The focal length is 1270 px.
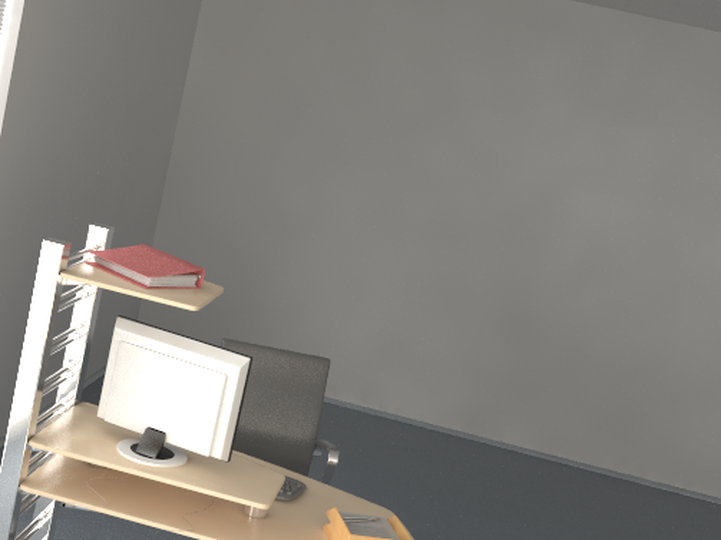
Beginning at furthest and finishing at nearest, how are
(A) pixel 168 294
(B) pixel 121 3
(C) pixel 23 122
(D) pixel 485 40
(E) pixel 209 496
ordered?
(D) pixel 485 40
(B) pixel 121 3
(C) pixel 23 122
(E) pixel 209 496
(A) pixel 168 294

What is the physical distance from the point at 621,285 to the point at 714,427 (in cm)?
113

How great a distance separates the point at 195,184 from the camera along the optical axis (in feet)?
28.5

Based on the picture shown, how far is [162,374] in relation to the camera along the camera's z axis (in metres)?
4.31

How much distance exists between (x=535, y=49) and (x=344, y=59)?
1.25m

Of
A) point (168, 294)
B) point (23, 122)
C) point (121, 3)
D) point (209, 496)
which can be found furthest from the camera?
point (121, 3)

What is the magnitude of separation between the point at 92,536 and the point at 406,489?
2.21 m

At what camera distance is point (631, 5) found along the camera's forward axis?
7571mm

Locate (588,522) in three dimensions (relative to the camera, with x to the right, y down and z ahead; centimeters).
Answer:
(134, 149, 756)

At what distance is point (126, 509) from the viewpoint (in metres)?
4.24

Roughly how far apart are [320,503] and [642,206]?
14.3ft

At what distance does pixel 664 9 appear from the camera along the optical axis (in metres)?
7.37

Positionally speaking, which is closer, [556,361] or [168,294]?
[168,294]

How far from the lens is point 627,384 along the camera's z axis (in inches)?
336

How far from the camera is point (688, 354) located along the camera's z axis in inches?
333

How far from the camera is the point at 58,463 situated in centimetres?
450

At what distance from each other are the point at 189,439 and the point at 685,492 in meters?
5.16

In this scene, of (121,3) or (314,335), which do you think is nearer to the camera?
(121,3)

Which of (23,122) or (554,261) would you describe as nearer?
(23,122)

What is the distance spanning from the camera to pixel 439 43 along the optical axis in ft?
27.5

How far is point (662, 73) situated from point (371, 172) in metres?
1.98

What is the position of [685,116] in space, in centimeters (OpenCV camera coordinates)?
(209, -99, 825)

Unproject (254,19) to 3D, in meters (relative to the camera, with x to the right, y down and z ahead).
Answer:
(-0.71, -1.68, 8.48)
